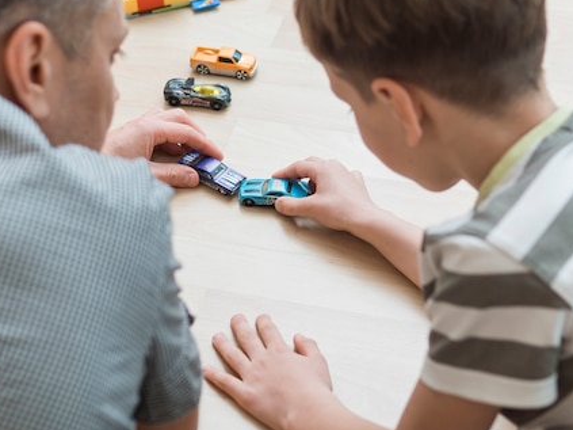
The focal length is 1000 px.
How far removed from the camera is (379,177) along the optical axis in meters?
1.47

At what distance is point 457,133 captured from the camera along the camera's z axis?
2.96 ft

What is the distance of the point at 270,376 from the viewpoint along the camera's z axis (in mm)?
1211

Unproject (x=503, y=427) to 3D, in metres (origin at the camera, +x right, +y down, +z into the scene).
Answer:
(0.26, 0.25, 1.19)

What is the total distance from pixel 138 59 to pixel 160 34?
0.08 m

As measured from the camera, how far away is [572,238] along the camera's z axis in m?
0.81

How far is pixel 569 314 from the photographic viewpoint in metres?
0.81

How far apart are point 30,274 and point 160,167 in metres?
0.73

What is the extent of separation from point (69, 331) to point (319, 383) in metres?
0.49

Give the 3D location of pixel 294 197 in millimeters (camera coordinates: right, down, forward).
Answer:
(12, -25, 1421)

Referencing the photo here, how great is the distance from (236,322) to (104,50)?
0.47m

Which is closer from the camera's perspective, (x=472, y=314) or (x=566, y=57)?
(x=472, y=314)

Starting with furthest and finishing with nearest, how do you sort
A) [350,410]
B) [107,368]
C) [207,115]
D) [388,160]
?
[207,115] > [350,410] > [388,160] > [107,368]

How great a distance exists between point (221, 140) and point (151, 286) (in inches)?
30.0

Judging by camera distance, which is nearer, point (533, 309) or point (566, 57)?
point (533, 309)

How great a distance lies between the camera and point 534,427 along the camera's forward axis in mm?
933

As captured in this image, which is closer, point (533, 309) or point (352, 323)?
point (533, 309)

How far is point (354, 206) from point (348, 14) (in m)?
0.51

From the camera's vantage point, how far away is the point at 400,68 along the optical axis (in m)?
0.89

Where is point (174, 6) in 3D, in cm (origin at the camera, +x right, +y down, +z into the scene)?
(-20, -37, 178)

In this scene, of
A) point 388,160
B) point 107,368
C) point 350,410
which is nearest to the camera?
point 107,368

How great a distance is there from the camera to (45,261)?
0.74m

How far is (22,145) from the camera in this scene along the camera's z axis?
76 centimetres
